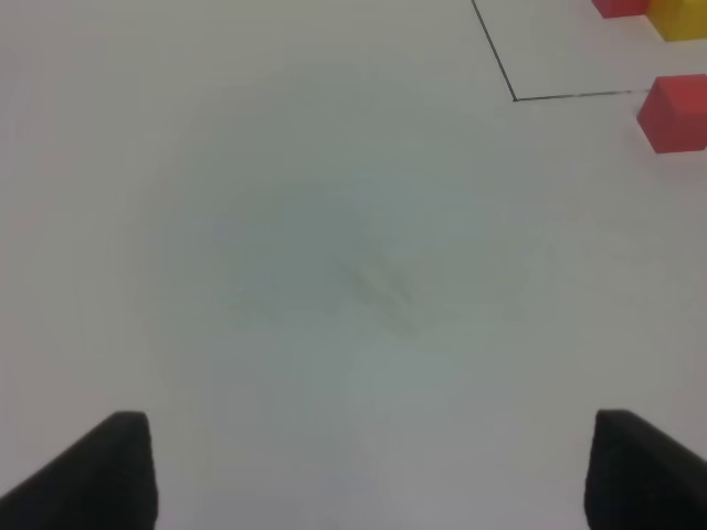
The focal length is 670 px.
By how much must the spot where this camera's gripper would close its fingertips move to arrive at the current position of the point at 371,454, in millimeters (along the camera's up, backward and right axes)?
(-68, -233, 3)

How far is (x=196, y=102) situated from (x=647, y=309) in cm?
34.8

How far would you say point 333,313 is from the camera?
407 mm

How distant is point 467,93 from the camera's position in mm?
538

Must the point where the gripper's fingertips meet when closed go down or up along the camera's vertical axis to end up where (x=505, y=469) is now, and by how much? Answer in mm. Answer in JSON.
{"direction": "down", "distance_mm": 77}

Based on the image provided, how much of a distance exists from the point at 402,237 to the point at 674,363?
0.183 metres

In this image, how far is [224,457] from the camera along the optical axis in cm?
34.9

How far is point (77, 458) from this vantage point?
0.103m

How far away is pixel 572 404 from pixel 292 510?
0.168m

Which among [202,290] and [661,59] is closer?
[202,290]

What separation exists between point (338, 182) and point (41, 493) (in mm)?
388

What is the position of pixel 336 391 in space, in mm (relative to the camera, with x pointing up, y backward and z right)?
(-69, -377, -13)

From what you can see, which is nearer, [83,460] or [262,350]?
[83,460]

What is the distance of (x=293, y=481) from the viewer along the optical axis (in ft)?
1.132

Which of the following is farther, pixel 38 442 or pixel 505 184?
pixel 505 184

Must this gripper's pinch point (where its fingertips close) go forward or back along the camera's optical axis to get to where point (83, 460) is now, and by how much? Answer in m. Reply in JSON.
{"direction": "back", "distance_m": 0.022}

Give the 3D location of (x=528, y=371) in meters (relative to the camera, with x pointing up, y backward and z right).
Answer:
(-0.060, -0.395, 0.099)

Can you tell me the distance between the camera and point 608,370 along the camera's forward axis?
401mm

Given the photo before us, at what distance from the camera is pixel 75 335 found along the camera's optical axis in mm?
383

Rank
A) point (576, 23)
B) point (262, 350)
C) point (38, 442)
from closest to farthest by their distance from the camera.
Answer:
point (38, 442), point (262, 350), point (576, 23)

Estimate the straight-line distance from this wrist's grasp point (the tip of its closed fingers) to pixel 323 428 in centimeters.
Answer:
24.7

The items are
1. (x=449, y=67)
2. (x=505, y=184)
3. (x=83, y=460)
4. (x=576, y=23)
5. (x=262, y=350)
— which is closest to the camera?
(x=83, y=460)

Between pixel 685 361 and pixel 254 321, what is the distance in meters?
0.261

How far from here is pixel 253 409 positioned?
0.366 m

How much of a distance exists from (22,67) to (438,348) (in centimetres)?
37.4

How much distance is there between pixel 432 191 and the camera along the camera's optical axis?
473mm

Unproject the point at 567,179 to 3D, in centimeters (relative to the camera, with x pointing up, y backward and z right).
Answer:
(6.6, -49.2, 15.2)
